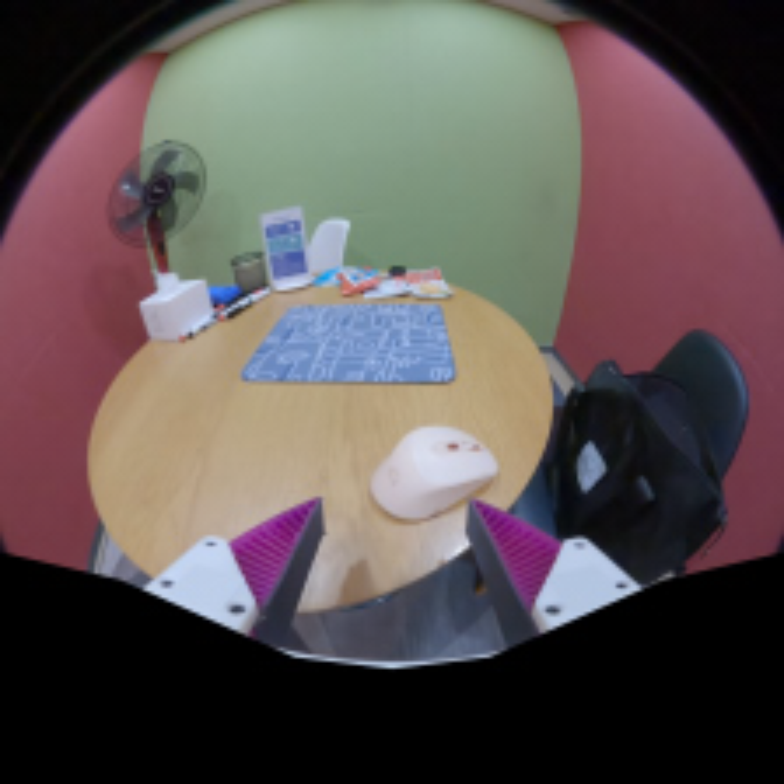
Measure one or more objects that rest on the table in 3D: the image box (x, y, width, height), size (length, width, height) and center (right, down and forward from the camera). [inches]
1. white computer mouse: [371, 427, 126, 91]; [4.0, 2.3, 1.7]; [1.4, 2.6, 9.9] in

